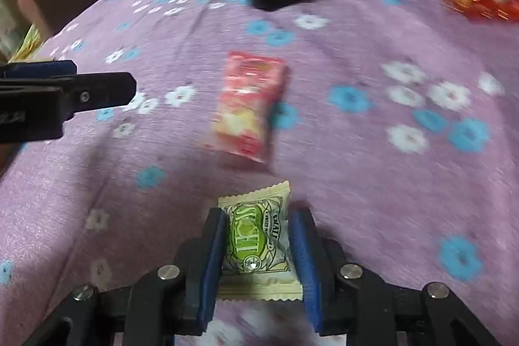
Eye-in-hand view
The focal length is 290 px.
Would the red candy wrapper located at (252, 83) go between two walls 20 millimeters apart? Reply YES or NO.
NO.
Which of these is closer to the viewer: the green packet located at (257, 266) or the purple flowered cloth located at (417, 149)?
The green packet.
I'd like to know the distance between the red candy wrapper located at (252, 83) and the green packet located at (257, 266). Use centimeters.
11.9 centimeters.
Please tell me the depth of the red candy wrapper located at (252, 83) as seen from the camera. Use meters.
0.182 meters.
